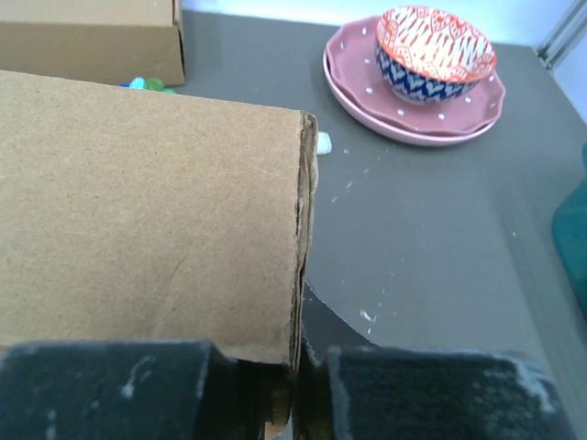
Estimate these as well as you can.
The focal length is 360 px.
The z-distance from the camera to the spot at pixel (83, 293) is 3 inches.
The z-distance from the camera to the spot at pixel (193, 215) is 3 inches.
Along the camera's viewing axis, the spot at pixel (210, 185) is 3 inches out.
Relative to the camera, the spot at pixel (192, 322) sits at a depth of 3 inches.
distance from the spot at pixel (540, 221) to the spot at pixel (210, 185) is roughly 14 inches
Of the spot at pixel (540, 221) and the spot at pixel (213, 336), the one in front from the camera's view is the spot at pixel (213, 336).
